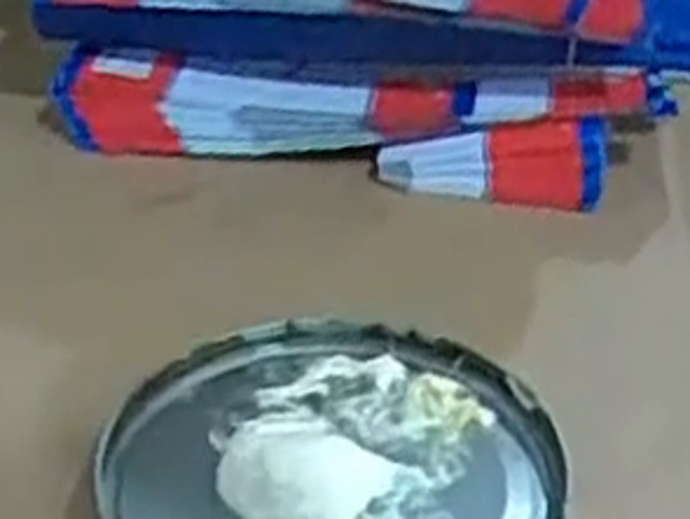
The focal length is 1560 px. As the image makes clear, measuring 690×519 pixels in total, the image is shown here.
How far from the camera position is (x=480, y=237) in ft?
2.511

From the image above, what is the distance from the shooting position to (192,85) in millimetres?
754

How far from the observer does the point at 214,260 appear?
75.7 cm

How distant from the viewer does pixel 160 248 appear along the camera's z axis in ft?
2.444

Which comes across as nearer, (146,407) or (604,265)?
(146,407)

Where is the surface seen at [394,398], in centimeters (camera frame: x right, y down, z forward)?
(1.9, 5.5, 61.9)

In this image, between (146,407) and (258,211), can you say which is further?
(258,211)

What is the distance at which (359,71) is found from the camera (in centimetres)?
74.5

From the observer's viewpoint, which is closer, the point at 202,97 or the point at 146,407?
the point at 146,407

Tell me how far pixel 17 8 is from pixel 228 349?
1.183 feet

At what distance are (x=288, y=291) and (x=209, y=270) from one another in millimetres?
42

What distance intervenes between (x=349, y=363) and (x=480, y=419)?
58 millimetres

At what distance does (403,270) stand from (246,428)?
0.205 meters

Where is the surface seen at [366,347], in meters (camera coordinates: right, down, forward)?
(0.009, 0.035, 0.637)

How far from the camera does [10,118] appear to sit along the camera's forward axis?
780 millimetres

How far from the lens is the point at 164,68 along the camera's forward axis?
758 mm

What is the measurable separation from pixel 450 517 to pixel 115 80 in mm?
299

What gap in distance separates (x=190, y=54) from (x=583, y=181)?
199 millimetres

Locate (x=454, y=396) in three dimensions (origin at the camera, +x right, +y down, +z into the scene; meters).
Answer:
(0.043, 0.054, 0.619)

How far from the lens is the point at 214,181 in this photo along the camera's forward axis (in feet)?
2.477

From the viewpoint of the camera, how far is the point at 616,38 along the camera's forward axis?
0.761m
